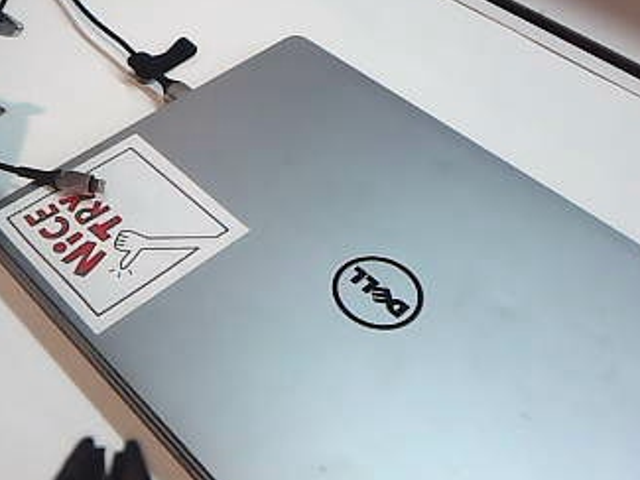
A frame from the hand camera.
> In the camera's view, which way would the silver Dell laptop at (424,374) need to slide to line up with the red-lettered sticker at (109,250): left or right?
left
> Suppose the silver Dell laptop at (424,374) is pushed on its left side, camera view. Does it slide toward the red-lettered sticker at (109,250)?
no
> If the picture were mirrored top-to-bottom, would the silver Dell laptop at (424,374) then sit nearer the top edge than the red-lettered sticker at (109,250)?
yes
